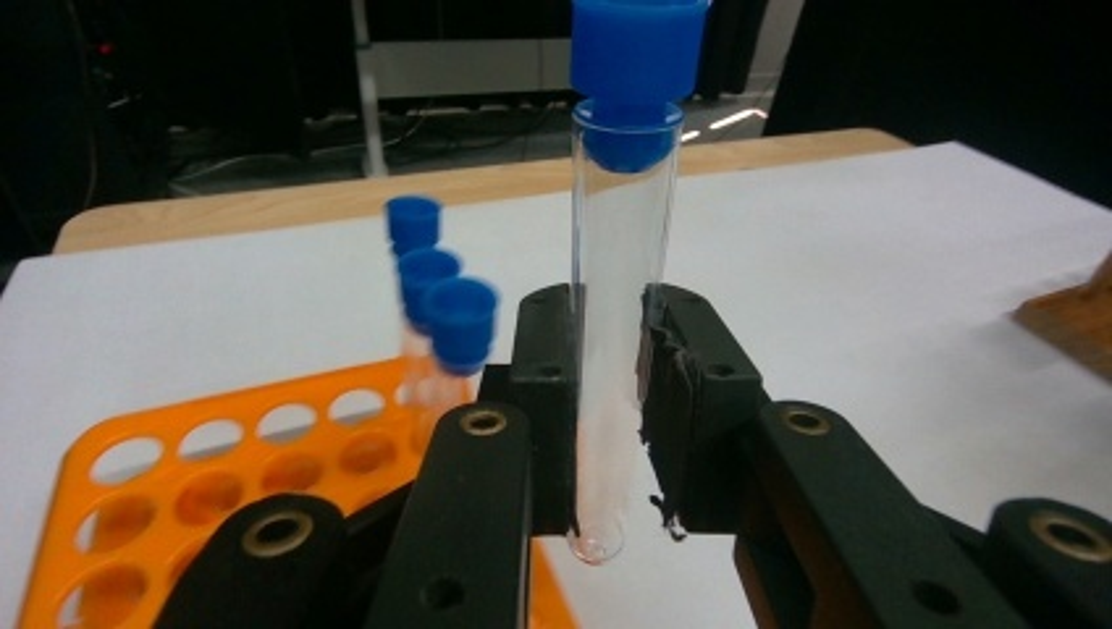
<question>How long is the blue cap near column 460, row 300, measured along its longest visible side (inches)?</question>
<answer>The length of the blue cap near column 460, row 300 is about 0.9 in.</answer>
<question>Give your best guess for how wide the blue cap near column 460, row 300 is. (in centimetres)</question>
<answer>The physical width of the blue cap near column 460, row 300 comes out to 1.4 cm.</answer>
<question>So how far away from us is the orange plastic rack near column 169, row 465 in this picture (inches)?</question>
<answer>The camera is separated from the orange plastic rack near column 169, row 465 by 6.7 in.</answer>
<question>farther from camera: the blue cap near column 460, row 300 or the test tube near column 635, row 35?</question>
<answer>Of the blue cap near column 460, row 300 and the test tube near column 635, row 35, the camera is farther from the blue cap.</answer>
